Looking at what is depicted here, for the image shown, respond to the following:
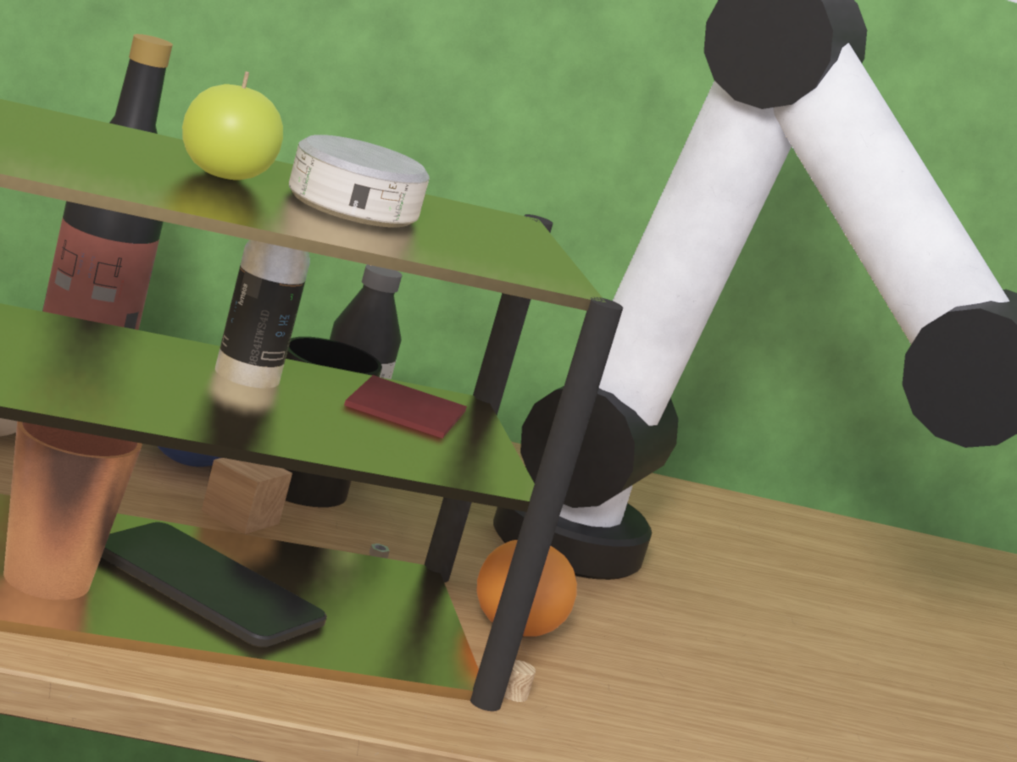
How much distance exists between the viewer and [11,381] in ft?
3.856

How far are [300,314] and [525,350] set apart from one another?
218mm

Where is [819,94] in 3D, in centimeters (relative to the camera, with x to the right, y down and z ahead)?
(22.0, -20.3, 138.2)

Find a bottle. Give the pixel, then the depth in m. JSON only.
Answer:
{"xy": [262, 314], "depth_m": 1.269}

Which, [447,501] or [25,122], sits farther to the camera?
[447,501]

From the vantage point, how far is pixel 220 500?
4.679ft

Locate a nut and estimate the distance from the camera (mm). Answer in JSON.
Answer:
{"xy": [379, 550], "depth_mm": 1441}

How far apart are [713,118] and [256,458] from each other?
1.514ft

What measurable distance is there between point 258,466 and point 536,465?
220 millimetres

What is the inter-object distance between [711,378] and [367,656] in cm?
72.6

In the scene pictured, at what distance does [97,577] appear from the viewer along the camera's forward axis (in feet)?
4.166

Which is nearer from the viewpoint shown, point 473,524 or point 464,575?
point 464,575

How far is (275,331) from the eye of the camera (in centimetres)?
127.6

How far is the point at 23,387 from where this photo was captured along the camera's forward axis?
3.843 feet

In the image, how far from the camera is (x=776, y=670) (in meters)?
1.452

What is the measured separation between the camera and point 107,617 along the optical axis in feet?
4.006

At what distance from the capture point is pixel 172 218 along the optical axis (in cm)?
111.6

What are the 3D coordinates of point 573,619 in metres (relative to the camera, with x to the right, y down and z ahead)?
(0.048, 0.175, 1.437)

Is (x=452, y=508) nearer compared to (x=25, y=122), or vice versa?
(x=25, y=122)
